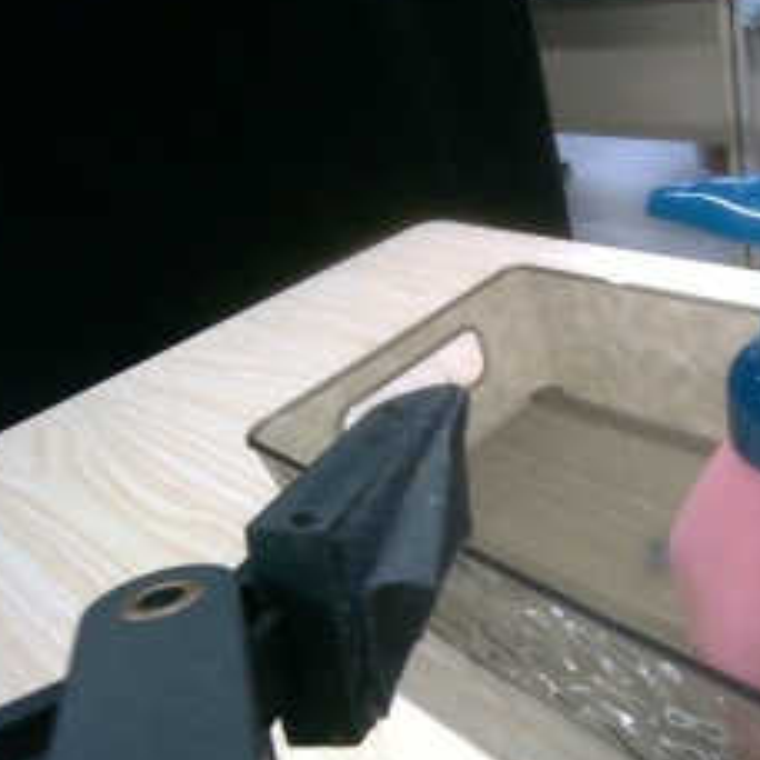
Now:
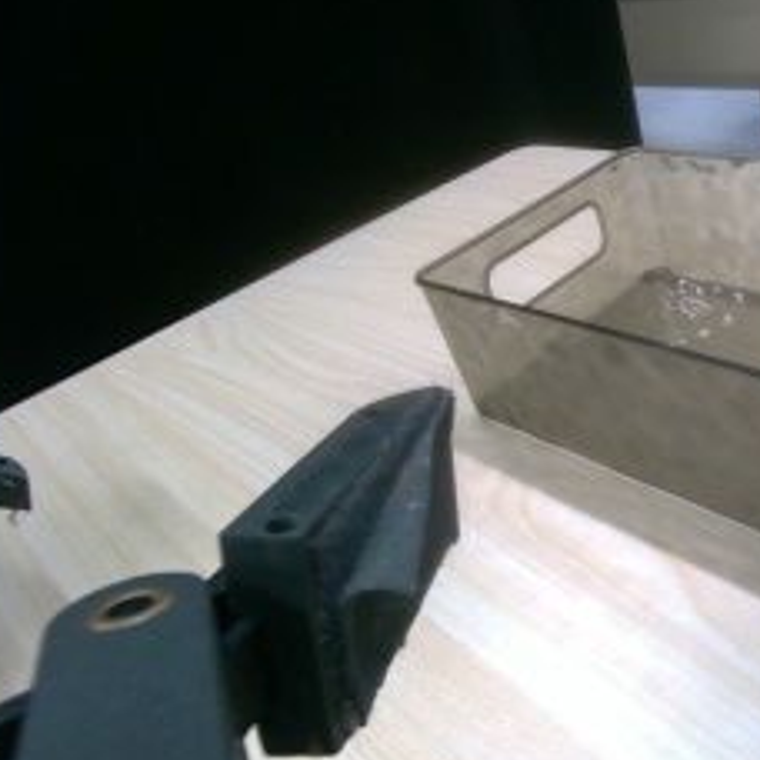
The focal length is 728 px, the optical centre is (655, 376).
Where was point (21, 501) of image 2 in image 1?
out of view
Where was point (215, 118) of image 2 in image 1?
[93, 173]
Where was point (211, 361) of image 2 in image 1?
[36, 485]
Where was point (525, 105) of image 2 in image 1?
[447, 155]
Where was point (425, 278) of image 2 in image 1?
[258, 437]
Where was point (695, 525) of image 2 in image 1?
[558, 740]
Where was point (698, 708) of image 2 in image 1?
out of view
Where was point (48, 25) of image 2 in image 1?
out of view
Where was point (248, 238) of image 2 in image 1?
[130, 300]
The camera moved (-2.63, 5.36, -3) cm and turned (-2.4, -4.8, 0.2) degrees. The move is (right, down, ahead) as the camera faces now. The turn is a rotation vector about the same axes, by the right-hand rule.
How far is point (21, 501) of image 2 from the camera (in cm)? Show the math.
Match in image 1: out of view, so can't triangulate
Estimated depth ≈ 28.7 cm
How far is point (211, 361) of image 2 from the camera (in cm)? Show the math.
Match in image 1: (36, 485)
Lens distortion: small
Without the rotation = (36, 485) rotated by (2.4, 4.8, -0.2) degrees = (137, 450)
Disparity in y = 450 - 361 = 89 px
Pixels from centre = 450 - 376 = 74 px
Depth = (focal length × move down - pixels from centre × move ahead) / disparity = (728 × 5.36 - 74 × (-3)) / 89 = (3902.08 - (-222)) / 89 = 4124.08 / 89 = 46.3 cm
